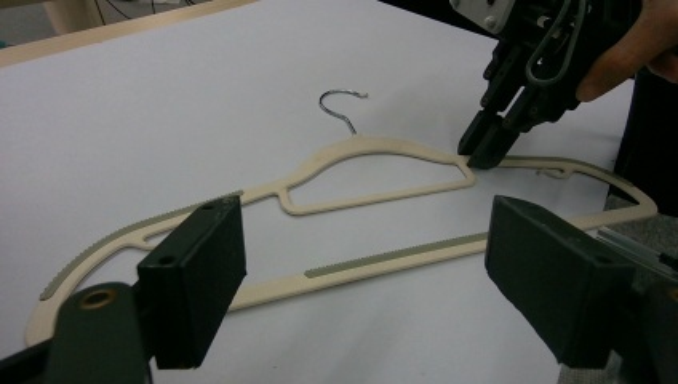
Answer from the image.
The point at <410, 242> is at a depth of 0.23 m.
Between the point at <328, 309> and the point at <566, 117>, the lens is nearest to the point at <328, 309>.
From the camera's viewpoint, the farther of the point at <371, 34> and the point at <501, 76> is the point at <371, 34>.
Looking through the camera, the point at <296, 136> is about 0.29 m away.
